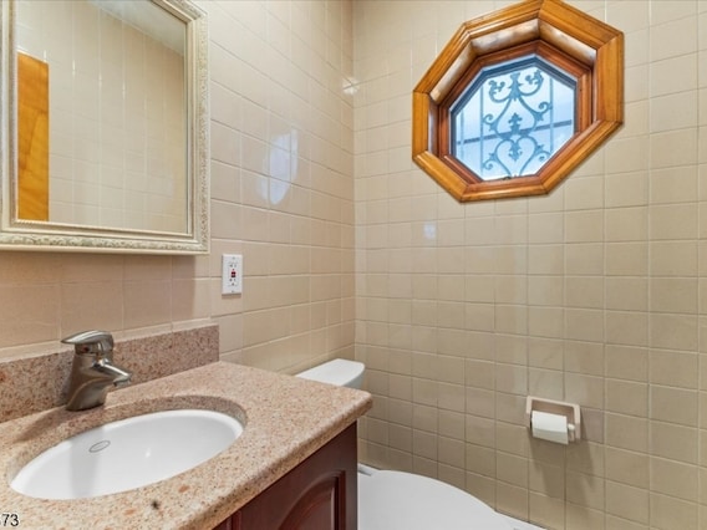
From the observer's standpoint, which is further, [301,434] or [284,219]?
[284,219]

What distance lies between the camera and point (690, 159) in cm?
114

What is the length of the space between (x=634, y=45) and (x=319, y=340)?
1.58 metres

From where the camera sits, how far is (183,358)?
3.09 ft

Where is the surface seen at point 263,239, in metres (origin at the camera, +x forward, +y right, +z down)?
(1.23, -0.32, -0.09)

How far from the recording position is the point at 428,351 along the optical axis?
1568mm

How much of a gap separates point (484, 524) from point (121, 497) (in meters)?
1.01

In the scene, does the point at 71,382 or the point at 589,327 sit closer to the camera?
the point at 71,382

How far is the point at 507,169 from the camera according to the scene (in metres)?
1.48

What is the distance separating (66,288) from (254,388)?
456 millimetres

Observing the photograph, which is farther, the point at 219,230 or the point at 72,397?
the point at 219,230

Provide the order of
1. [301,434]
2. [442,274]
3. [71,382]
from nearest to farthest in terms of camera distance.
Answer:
[301,434] < [71,382] < [442,274]

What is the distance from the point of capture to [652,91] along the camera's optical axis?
1.18 meters

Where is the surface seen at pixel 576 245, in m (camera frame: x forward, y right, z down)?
(1.29, 0.82, -0.07)

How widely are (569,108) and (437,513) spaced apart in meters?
1.54

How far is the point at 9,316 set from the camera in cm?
67

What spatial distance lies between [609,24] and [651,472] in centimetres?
155

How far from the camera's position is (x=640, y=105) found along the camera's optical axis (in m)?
1.20

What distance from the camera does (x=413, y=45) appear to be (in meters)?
1.59

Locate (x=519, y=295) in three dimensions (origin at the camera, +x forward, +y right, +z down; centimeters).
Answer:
(138, 65, 12)

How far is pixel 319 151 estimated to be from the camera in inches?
59.6

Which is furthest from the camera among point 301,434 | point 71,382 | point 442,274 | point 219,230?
point 442,274

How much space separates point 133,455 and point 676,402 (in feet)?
5.14
